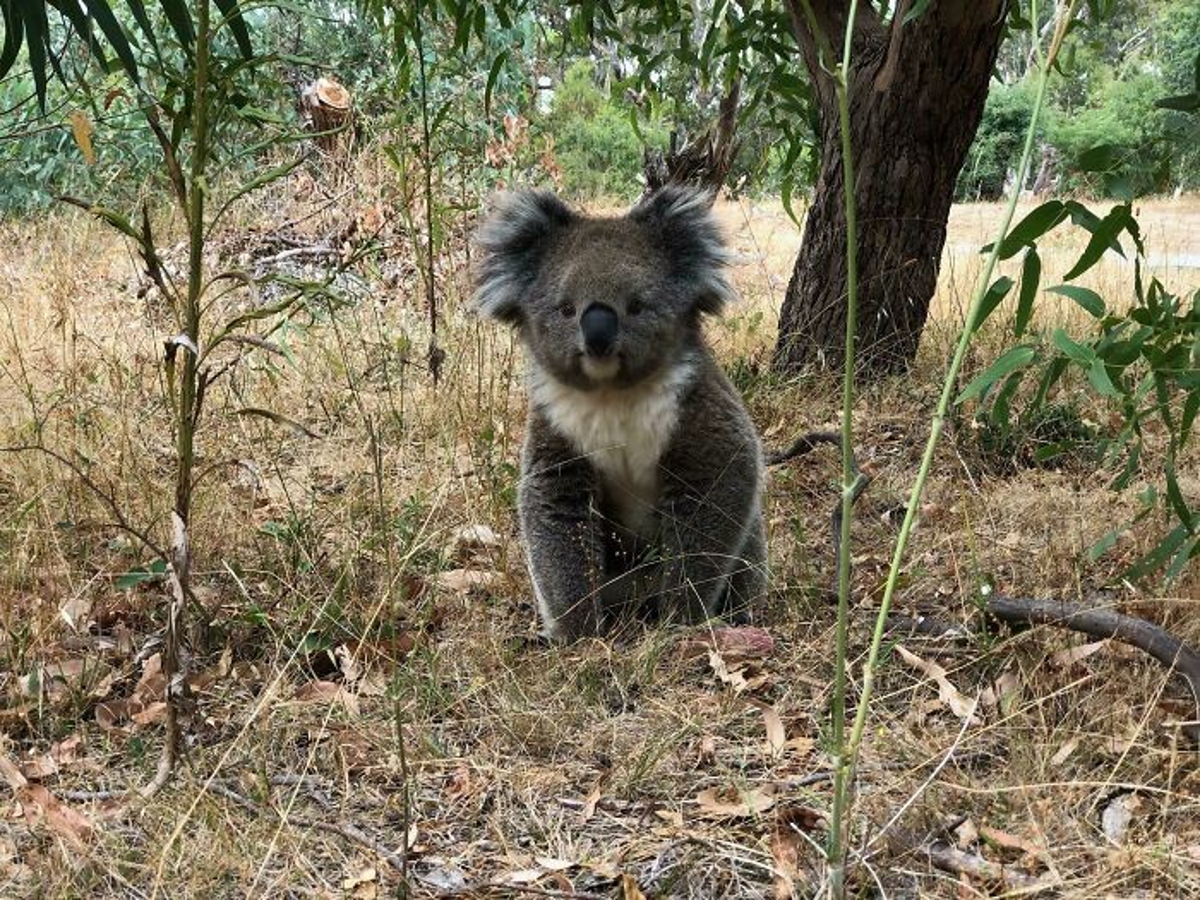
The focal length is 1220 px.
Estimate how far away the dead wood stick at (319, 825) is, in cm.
217.4
